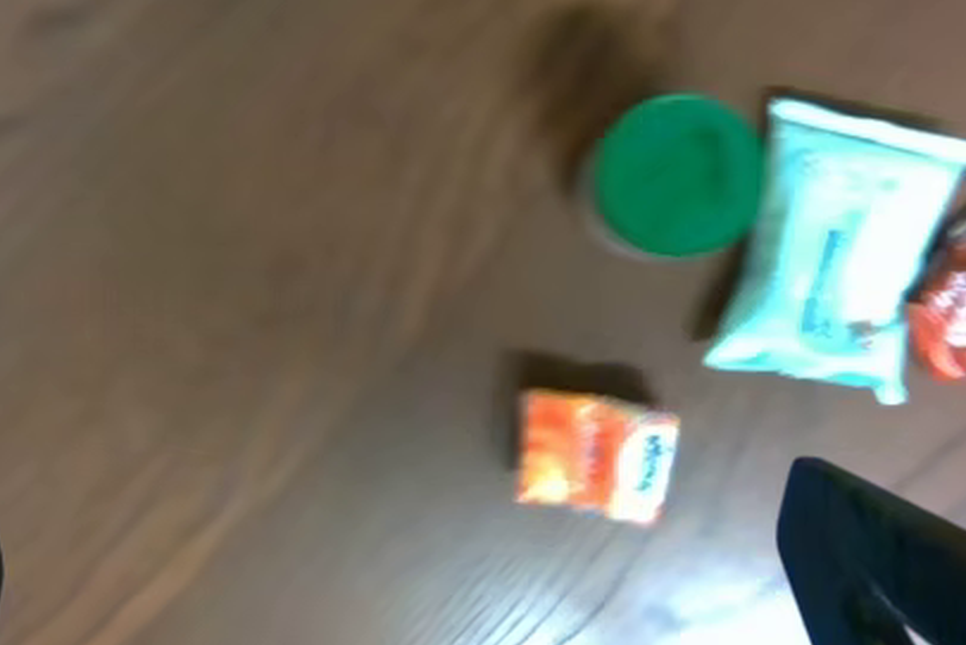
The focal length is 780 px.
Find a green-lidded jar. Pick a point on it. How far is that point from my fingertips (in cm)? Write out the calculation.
Where the fingertips would meet: at (367, 542), depth ≈ 9.5 cm
Green-lidded jar: at (674, 163), depth ≈ 30.9 cm
Ahead = object depth - fingertip depth = 30.9 - 9.5 = 21.4 cm
Right of the fingertips ≈ 12.3 cm
Down from the fingertips ≈ -7.3 cm
Straight-line distance = √(ahead² + right² + down²) = √(21.4² + 12.3² + (-7.3)²) = 25.7 cm
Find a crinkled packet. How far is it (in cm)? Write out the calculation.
Location: (864, 174)
Edges: (812, 379), (877, 119)
Size in the image = √((877 - 812)² + (379 - 119)²) = 268 px
True size ≈ 12.8 cm
Depth = focal length × true size / size in the image = 780 × 12.8 / 268 = 37.3 cm
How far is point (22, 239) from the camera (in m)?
0.453
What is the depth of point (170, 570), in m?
0.437
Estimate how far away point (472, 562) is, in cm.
40.9
